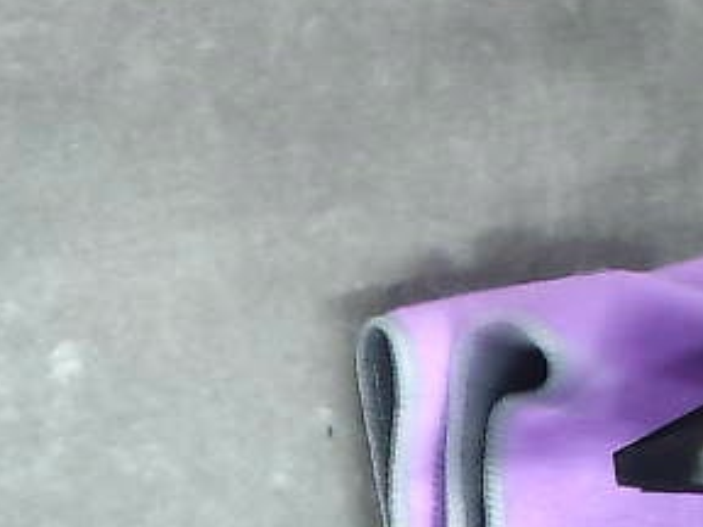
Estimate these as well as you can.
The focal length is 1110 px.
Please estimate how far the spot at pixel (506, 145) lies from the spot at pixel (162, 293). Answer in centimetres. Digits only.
12.3
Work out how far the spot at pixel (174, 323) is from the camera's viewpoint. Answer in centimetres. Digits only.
30.7
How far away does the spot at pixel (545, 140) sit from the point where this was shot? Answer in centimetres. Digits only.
36.6
